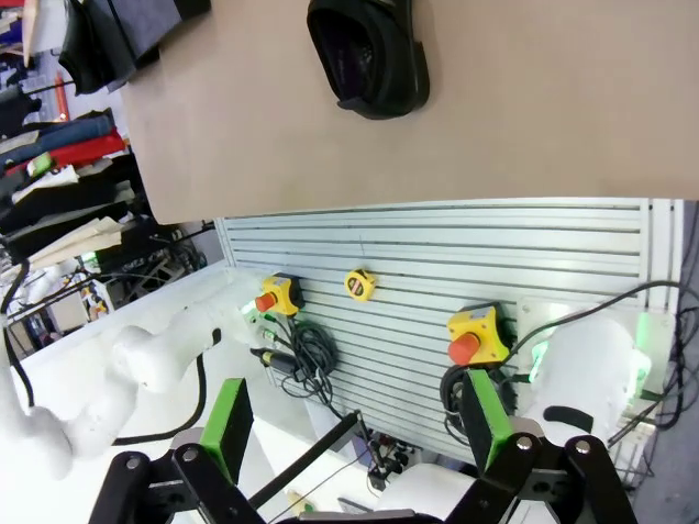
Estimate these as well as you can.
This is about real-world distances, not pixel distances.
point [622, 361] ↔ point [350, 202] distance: 42.2 cm
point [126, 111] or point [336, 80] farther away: point [126, 111]
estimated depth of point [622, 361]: 41.9 cm
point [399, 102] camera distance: 35.9 cm
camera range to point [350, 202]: 52.9 cm
